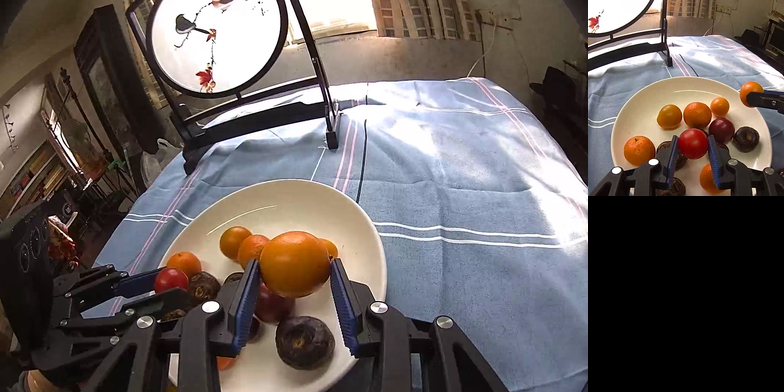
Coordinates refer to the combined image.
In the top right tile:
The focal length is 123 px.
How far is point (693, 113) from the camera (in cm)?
18.2
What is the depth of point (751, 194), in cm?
4.6
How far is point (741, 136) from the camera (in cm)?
17.8
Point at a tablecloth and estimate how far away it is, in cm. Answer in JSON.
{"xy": [594, 108], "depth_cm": 20.8}
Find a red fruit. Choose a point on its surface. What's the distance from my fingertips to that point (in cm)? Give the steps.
Where the fingertips would meet: pixel (692, 140), depth ≈ 13.1 cm
Red fruit: pixel (693, 142), depth ≈ 10.6 cm
Forward = object depth - fingertip depth = 10.6 - 13.1 = -2.5 cm
Right of the fingertips ≈ 0.1 cm
Down from the fingertips ≈ -0.5 cm
Straight-line distance = √(forward² + right² + down²) = √((-2.5)² + 0.1² + (-0.5)²) = 2.6 cm
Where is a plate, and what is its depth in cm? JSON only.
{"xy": [646, 97], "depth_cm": 22.0}
